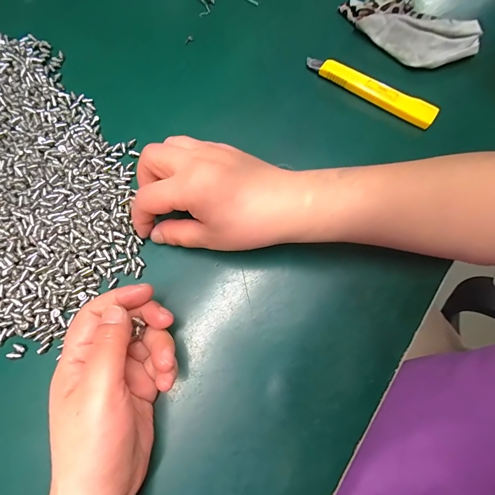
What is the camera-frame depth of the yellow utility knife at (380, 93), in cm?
29.7
